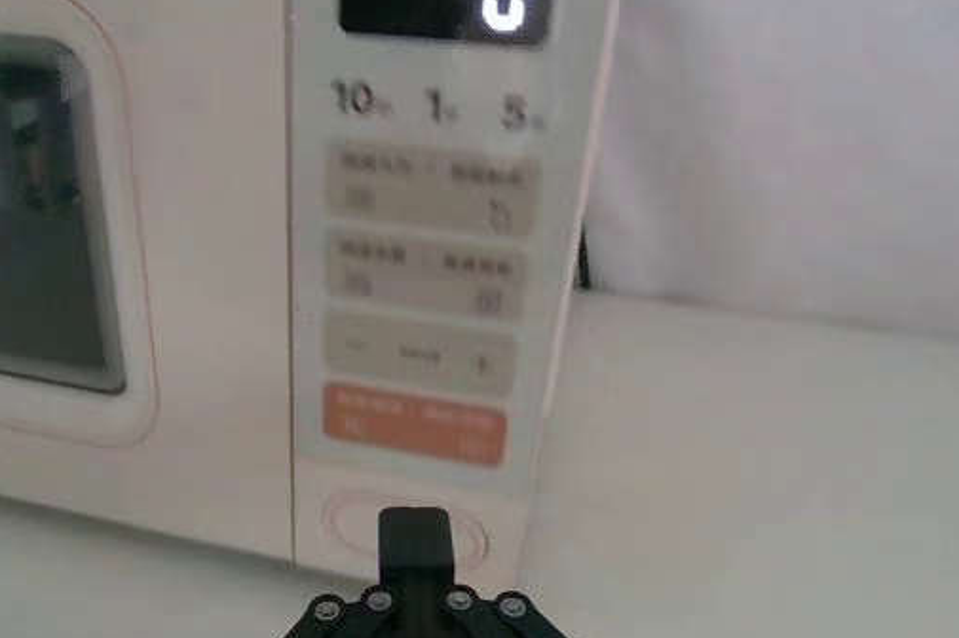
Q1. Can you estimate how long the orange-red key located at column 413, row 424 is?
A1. 59 mm.

